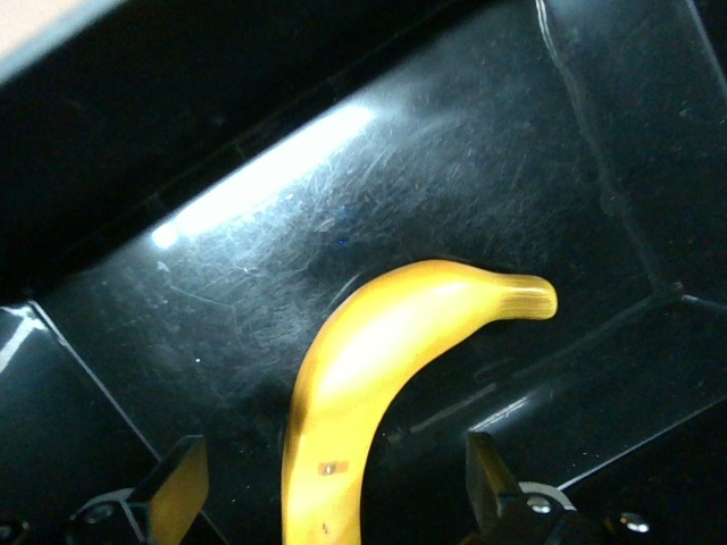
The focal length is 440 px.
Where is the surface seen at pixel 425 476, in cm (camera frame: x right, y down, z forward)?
(2.8, 9.6, 21.2)

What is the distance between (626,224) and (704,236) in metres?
0.04

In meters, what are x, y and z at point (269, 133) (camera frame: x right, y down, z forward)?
(-0.040, -0.059, 0.181)

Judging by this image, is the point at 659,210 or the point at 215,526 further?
the point at 215,526

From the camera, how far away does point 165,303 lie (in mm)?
192

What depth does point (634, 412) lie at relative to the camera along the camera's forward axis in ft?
0.69

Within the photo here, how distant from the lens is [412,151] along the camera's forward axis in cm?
18.4

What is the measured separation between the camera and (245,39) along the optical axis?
119mm

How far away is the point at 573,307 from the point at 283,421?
0.468 feet

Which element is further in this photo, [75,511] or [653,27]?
[653,27]

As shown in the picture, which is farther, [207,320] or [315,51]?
[207,320]

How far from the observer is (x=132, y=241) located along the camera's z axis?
0.19m

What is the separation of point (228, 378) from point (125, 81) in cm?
13.3

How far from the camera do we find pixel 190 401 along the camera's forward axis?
0.20m

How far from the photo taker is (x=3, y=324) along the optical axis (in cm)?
18.0

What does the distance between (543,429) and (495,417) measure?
0.081ft

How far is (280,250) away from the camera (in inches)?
7.46

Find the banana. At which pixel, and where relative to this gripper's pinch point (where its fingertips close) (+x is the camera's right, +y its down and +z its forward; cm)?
(375, 363), offset (1.3, -3.1, -0.3)
